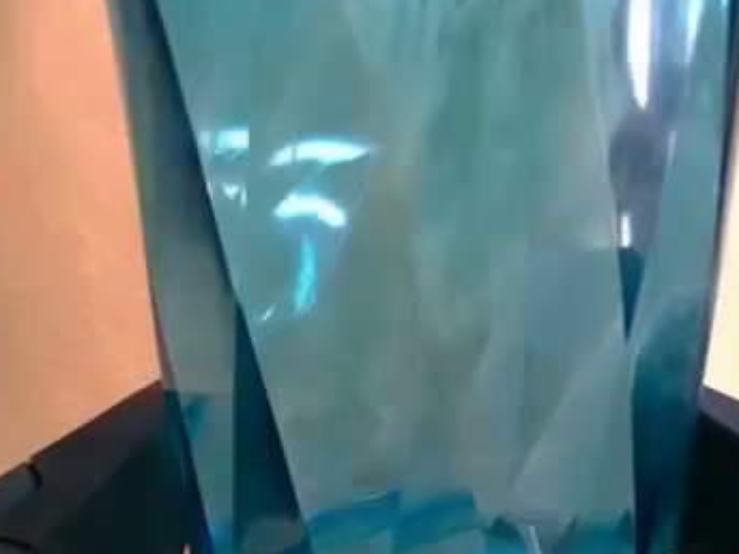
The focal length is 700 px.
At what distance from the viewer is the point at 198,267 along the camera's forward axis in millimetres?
76

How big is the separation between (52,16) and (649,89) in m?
0.198

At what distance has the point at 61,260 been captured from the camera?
7.60 inches

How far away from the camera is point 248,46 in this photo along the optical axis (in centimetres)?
7.7

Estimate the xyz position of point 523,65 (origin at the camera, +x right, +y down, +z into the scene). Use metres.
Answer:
(0.017, -0.023, 0.077)

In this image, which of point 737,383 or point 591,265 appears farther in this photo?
point 737,383

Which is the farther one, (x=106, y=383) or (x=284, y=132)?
(x=106, y=383)

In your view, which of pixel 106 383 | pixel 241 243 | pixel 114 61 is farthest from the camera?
pixel 114 61

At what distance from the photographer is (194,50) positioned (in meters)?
0.076

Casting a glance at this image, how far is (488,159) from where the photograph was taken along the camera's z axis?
77mm

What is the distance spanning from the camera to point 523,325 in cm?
7.7

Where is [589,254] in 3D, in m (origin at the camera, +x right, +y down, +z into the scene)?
(0.024, -0.002, 0.077)

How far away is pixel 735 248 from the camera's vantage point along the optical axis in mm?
225

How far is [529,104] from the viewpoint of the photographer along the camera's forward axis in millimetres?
77

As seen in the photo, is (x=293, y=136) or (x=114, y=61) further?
(x=114, y=61)

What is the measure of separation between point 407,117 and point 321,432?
0.036 m

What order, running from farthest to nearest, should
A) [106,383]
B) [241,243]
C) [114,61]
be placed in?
[114,61]
[106,383]
[241,243]

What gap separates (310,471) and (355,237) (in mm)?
26

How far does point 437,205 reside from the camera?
7.7cm

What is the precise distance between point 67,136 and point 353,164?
0.512 ft

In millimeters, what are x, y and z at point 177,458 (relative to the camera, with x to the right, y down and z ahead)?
(-24, 22, 85)
